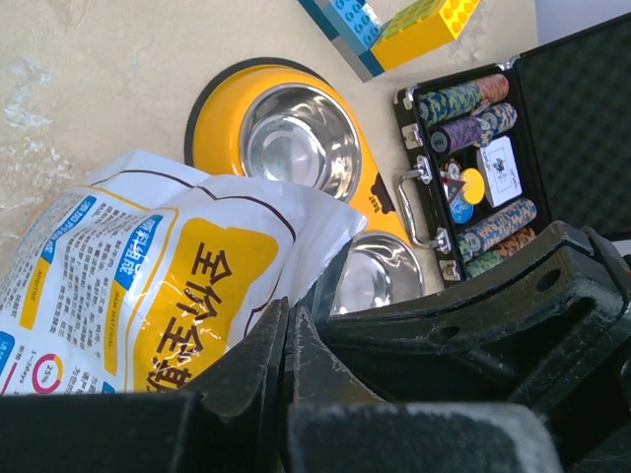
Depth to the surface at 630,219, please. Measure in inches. Approximately 23.9 inches.
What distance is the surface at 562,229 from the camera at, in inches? Approximately 5.3 inches.
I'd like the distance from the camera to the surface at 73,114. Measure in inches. Approximately 13.9 inches.
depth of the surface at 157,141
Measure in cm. Approximately 39.1 centimeters.
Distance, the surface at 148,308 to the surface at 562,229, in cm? Approximately 15.2 centimeters.
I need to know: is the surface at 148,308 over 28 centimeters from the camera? Nope.
